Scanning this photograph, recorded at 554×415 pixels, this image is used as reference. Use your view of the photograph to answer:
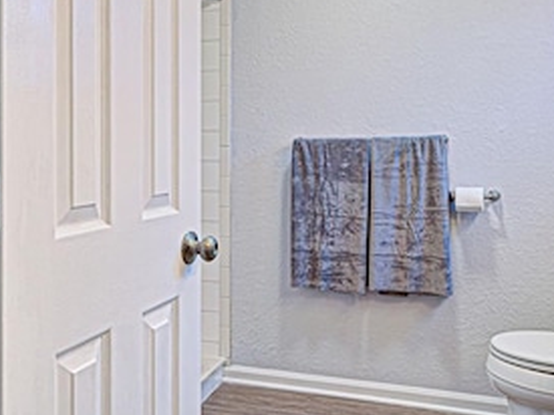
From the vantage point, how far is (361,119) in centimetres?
297

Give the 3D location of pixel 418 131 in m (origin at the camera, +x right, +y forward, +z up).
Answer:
(0.57, 2.90, 0.32)

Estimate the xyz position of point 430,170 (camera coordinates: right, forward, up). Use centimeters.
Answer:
(60, 284, 16)

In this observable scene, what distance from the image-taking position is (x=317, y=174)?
2.96 m

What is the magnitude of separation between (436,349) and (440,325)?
0.10 metres

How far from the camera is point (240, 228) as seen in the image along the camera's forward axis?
3.17 meters

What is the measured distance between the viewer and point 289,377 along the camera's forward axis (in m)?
3.15

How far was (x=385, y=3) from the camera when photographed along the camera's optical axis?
2.89 m

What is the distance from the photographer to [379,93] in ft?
9.62

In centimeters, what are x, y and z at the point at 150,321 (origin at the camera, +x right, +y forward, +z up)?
(-24, 127, -21)

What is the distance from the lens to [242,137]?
3.13 meters

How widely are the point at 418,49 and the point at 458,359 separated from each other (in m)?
1.28

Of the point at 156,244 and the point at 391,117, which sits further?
the point at 391,117

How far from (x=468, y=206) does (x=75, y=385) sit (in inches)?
81.9

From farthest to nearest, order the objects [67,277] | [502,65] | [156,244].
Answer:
[502,65] > [156,244] > [67,277]

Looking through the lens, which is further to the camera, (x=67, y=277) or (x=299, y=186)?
(x=299, y=186)

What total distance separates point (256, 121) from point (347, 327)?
980mm

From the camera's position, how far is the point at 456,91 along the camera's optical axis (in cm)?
286

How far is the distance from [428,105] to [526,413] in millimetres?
1207

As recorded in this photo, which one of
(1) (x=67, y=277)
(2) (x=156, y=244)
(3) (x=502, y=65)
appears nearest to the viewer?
(1) (x=67, y=277)

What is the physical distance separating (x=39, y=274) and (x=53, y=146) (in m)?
0.18

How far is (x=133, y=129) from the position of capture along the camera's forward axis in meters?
1.19

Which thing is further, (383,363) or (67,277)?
(383,363)
